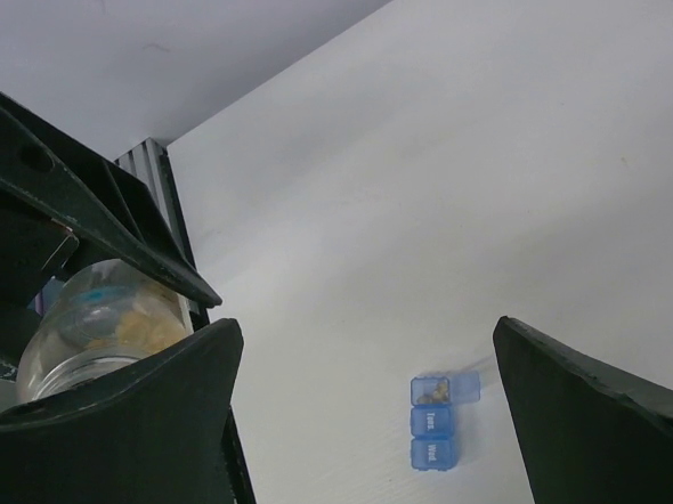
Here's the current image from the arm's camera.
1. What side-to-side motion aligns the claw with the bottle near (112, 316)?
Close to 7.6 centimeters to the left.
